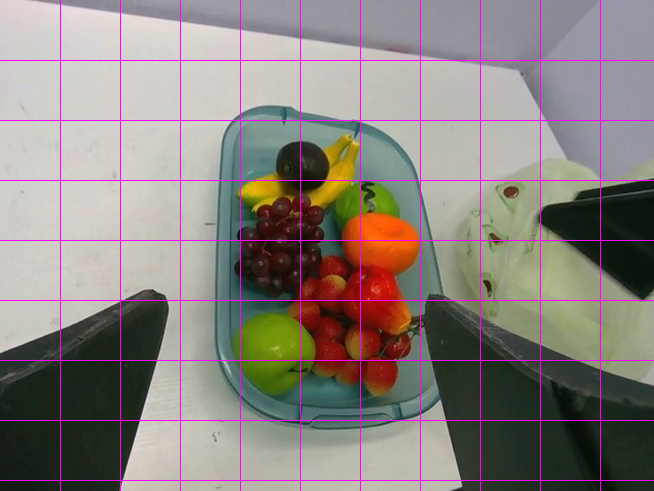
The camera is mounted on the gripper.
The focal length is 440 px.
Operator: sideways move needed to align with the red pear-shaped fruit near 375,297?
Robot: 2.7 inches right
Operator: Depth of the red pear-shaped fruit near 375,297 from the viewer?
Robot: 16.8 inches
